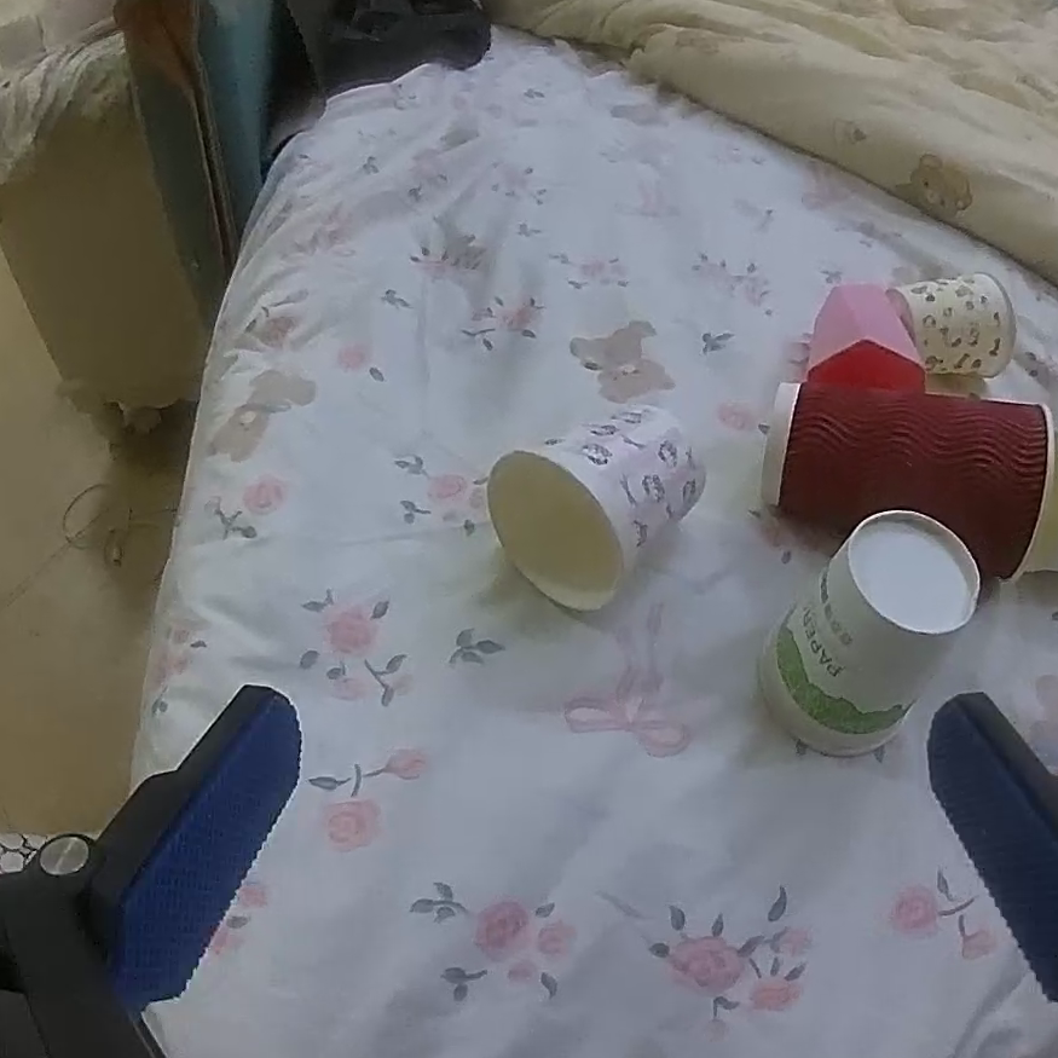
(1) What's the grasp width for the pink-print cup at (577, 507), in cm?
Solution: Something like 5.8 centimeters.
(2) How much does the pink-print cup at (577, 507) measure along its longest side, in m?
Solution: Around 0.089 meters long.
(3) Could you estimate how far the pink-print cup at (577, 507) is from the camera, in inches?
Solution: 10.6 inches from the camera.
